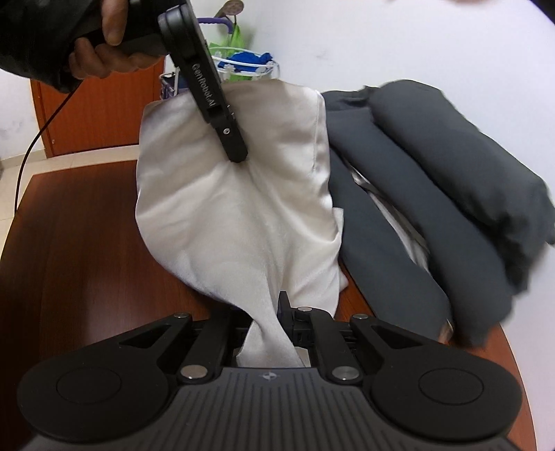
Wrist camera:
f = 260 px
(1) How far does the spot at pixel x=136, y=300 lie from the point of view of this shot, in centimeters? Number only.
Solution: 22.7
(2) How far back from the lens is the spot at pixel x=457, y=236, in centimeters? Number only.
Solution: 22.6
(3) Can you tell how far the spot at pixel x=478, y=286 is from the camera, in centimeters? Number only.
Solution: 20.2
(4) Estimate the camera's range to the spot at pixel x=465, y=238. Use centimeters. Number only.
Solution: 22.0
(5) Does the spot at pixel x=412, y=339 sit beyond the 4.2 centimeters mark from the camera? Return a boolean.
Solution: true
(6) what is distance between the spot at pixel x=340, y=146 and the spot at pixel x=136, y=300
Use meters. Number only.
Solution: 0.346
